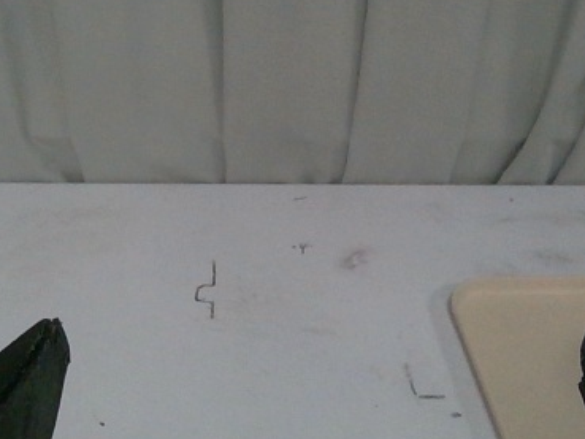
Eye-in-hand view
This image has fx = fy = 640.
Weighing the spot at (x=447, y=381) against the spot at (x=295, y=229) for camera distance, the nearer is the spot at (x=447, y=381).
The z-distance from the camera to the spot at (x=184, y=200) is 60.9cm.
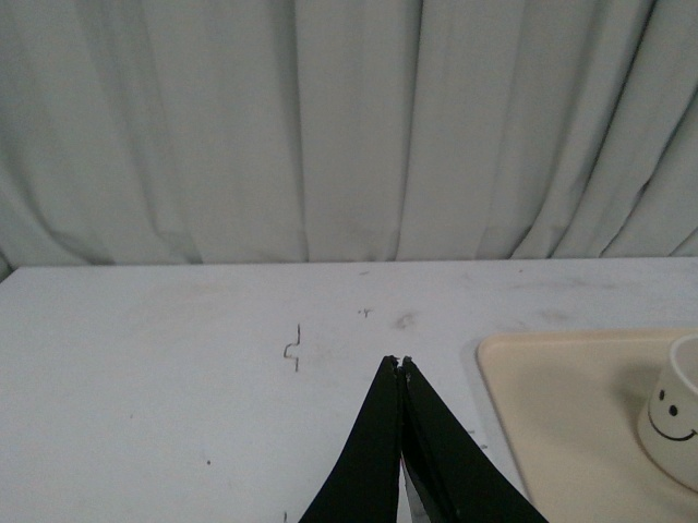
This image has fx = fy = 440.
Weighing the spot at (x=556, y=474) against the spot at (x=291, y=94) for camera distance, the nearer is the spot at (x=556, y=474).
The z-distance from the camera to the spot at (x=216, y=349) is 45.1cm.
